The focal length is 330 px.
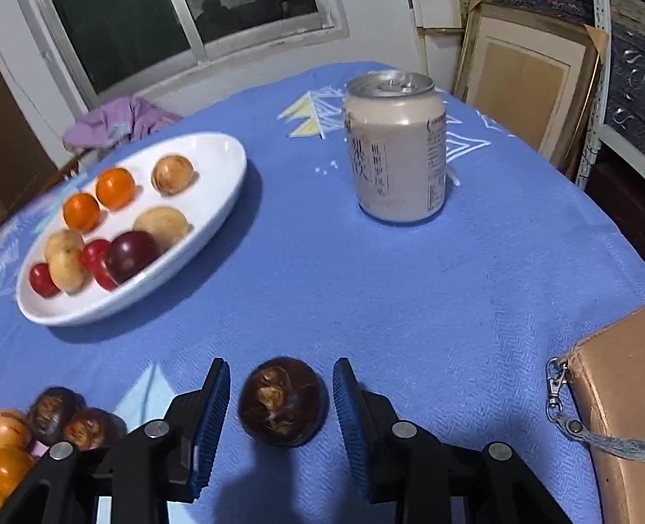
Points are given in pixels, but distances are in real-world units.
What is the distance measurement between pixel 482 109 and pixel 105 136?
137.1 centimetres

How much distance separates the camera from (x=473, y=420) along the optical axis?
0.410 ft

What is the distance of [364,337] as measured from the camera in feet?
0.55

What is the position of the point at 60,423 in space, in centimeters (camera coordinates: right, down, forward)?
(-15.5, 9.6, 13.3)

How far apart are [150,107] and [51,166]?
26.62 inches

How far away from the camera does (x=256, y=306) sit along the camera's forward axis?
194 millimetres

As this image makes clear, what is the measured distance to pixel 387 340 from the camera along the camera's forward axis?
164mm

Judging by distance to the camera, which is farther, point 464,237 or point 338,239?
point 338,239

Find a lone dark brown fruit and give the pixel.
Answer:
(283, 401)

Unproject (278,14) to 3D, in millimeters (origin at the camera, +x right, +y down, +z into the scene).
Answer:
(-143, -1030, 1072)

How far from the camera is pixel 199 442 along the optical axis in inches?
2.74

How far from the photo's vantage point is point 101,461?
0.06 meters

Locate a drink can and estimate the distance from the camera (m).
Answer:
(396, 149), 0.176 m

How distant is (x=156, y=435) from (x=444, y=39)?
154.4 cm

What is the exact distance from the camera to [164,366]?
0.17 m

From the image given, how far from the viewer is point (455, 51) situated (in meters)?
1.14

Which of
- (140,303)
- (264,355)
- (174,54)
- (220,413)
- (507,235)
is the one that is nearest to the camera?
(220,413)

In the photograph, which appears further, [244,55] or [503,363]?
[244,55]

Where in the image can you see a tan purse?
(640, 427)

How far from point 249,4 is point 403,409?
1455 millimetres
